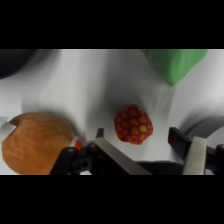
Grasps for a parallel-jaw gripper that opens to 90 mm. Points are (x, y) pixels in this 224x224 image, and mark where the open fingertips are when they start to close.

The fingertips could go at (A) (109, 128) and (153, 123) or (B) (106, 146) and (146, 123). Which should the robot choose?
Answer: A

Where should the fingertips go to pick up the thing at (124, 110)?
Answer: [[110, 135], [151, 111]]

